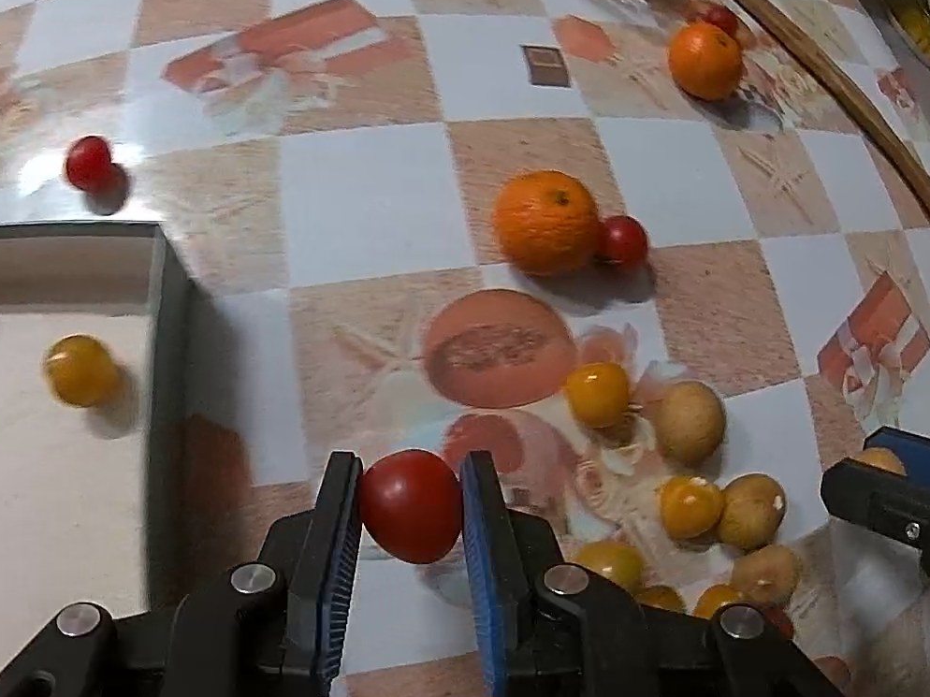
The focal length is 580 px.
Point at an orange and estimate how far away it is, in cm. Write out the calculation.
Pixel: (544, 210)
Endpoints: (538, 171), (554, 274)
Apparent size = √((554 - 538)² + (274 - 171)²) = 104 px
True size ≈ 3.4 cm
Depth = focal length × true size / apparent size = 580 × 3.4 / 104 = 19.0 cm
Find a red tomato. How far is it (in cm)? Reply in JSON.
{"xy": [408, 493], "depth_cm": 11.0}
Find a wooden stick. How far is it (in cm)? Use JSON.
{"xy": [788, 33], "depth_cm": 26.2}
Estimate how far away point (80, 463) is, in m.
0.161
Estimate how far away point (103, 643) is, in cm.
6.2
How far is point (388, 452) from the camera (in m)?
0.177
